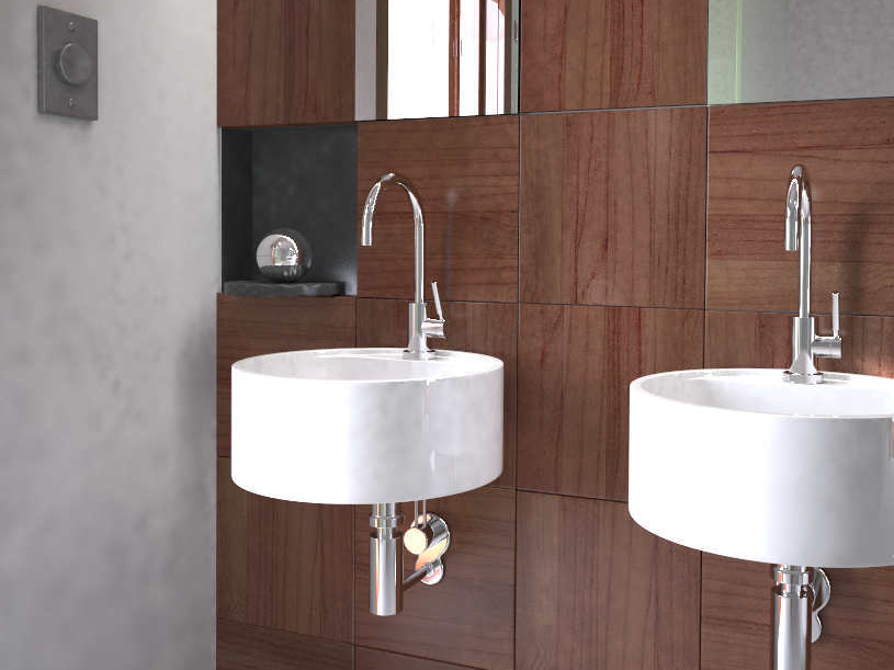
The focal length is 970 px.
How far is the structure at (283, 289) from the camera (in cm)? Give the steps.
Opposite edges: (223, 288), (344, 290)
True span: about 22.8 cm
Span in the image = sqrt((344 - 223)^2 + (290 - 288)^2) = 121 px
Depth = focal length * true span / span in the image = 970 * 22.8 / 121 = 182.8 cm
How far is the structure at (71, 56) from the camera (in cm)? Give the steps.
Opposite edges: (67, 11), (67, 116)
True span: about 16.6 cm
Span in the image = 116 - 11 = 105 px
Depth = focal length * true span / span in the image = 970 * 16.6 / 105 = 153.4 cm
